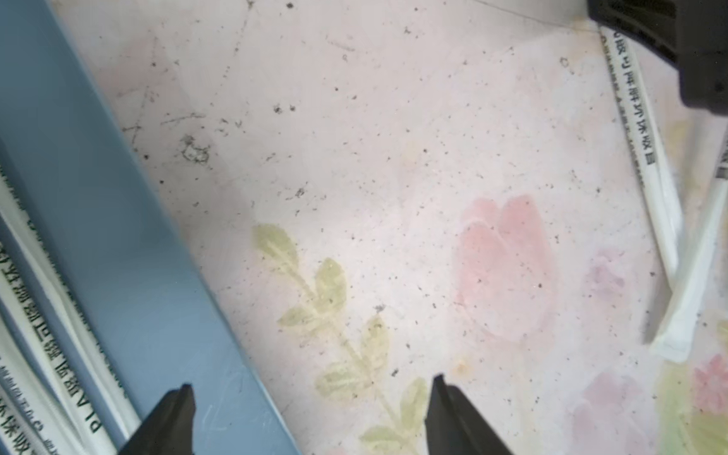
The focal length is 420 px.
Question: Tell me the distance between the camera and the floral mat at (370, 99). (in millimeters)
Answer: It's roughly 182 mm from the lens.

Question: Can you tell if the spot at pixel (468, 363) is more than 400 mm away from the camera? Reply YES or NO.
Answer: NO

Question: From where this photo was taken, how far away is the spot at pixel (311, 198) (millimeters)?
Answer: Close to 180 mm.

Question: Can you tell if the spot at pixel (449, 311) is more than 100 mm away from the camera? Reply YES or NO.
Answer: YES

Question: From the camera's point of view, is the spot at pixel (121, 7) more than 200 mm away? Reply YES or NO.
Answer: NO

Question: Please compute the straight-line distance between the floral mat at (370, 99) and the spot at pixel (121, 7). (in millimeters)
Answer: Best guess: 107 mm.

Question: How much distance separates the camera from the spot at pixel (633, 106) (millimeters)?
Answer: Depth: 219 mm.

